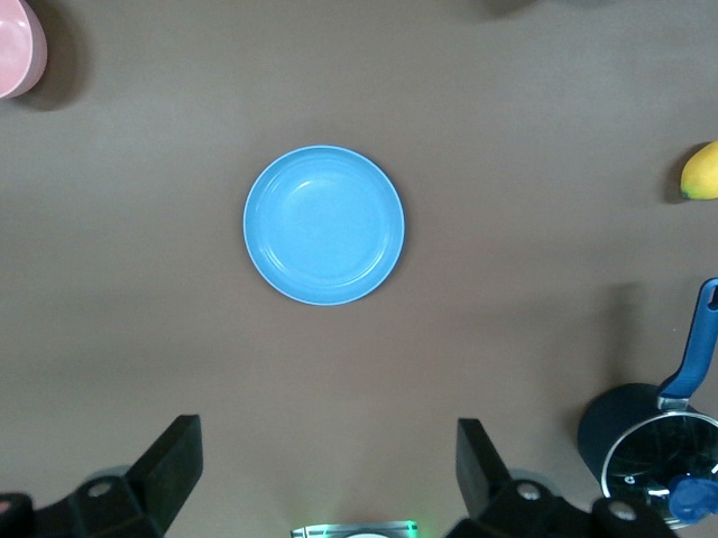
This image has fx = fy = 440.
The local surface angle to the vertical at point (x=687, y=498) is 81 deg.
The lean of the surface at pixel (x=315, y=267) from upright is 89 deg.
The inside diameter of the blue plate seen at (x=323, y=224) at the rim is 189mm.
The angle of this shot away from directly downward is 14 deg.
